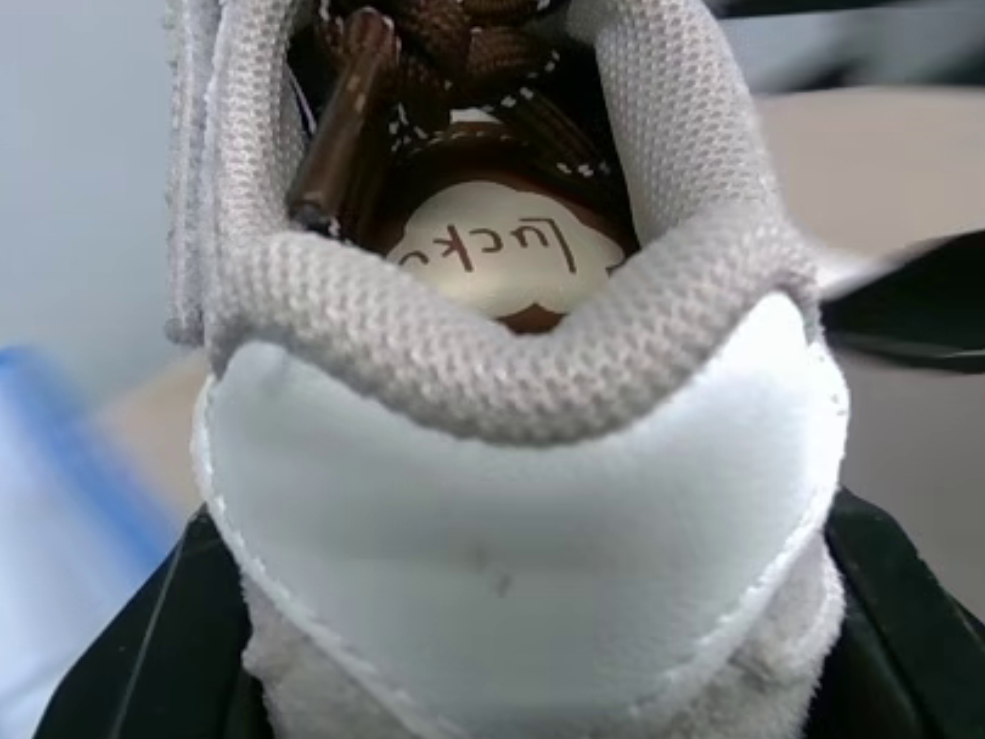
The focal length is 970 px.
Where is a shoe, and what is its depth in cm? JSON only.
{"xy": [521, 416], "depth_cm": 5.4}
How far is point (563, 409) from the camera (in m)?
0.054
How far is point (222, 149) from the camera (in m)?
0.069
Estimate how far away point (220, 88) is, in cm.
7.2
